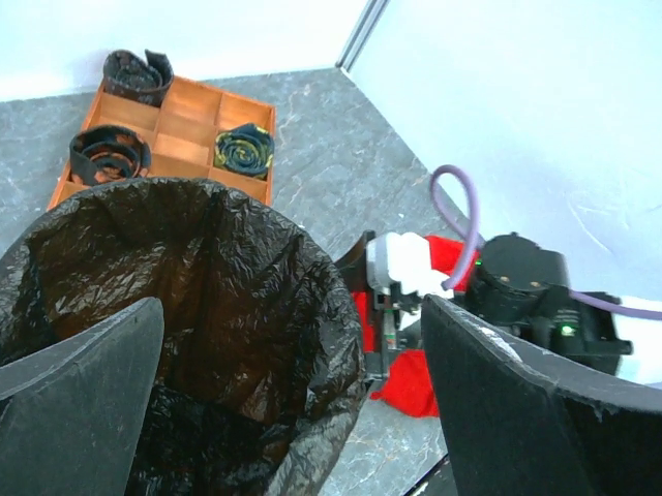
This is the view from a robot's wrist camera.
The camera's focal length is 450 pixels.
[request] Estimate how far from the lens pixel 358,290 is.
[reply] The camera is 43.8 cm from pixel 358,290.
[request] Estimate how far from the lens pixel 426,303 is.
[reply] The camera is 14.7 cm from pixel 426,303.
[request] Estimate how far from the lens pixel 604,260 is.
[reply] The camera is 76.4 cm from pixel 604,260.
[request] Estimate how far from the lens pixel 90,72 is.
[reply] The camera is 64.5 cm from pixel 90,72.
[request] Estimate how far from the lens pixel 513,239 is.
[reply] The camera is 37.1 cm from pixel 513,239.
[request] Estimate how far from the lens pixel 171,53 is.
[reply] The camera is 71.1 cm from pixel 171,53.
